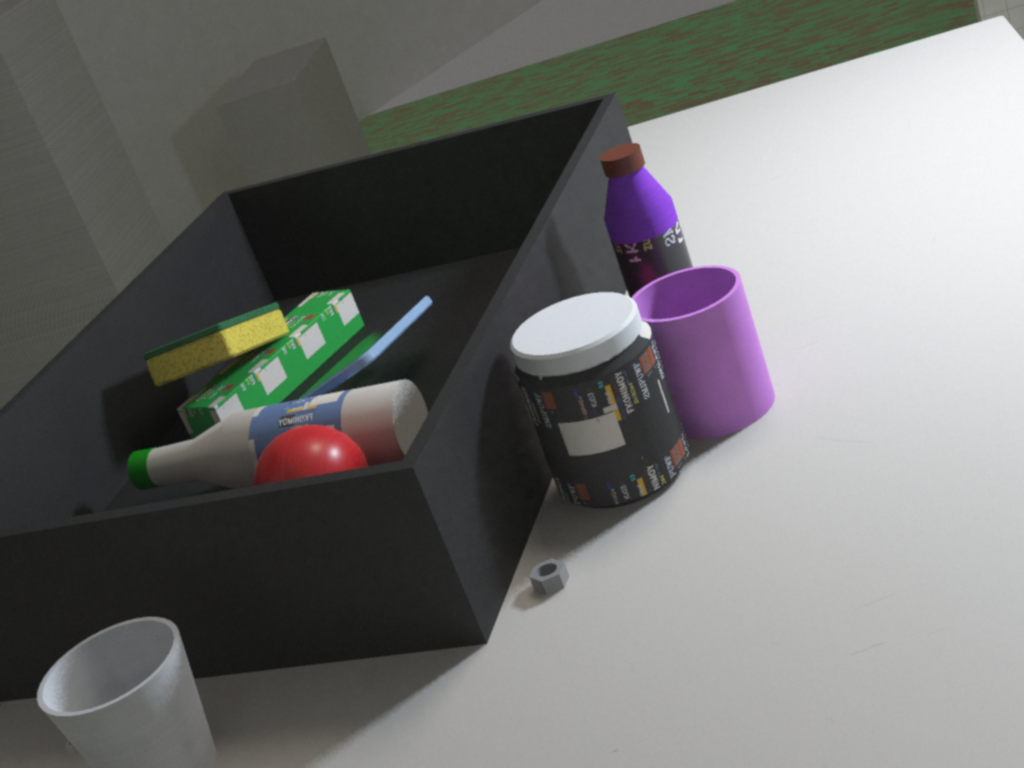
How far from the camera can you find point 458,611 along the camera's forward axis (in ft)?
2.781

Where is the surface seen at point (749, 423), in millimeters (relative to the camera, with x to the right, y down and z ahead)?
(152, 25, 973)

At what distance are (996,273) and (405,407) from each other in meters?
0.419

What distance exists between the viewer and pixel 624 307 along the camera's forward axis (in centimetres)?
91.9

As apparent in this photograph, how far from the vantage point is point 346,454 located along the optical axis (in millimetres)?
987

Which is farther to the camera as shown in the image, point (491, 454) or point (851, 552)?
point (491, 454)

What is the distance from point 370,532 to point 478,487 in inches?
3.08

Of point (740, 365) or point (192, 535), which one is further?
point (740, 365)

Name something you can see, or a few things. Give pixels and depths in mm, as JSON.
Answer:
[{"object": "nut", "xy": [549, 576], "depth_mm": 876}, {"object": "jar", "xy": [599, 400], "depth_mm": 899}]

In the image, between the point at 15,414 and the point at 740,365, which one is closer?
the point at 740,365

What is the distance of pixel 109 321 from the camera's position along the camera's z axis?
1.233 m

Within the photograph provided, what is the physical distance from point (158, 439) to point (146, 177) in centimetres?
378.8

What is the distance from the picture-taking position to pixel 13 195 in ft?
8.726

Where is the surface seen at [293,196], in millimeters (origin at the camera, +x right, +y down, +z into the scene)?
(-205, -176, 1424)

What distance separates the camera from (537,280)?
1.037 m

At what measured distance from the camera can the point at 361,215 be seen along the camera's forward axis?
4.648ft

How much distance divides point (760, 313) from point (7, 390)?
2068mm

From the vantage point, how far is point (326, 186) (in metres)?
1.410
